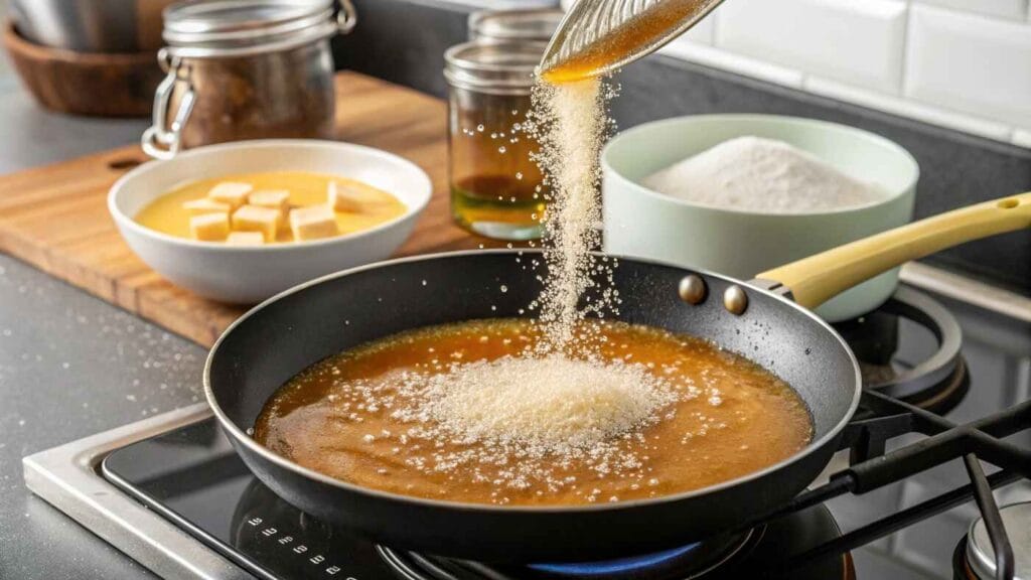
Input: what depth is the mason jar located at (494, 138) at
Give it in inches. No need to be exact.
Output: About 46 inches.
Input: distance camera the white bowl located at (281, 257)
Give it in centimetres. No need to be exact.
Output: About 107 centimetres.
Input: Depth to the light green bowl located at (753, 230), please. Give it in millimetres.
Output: About 1015 millimetres.
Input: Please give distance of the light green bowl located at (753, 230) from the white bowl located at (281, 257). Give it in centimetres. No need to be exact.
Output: About 25 centimetres.
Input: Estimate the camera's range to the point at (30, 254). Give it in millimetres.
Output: About 1190 millimetres.
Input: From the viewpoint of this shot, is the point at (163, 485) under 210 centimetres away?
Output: Yes.
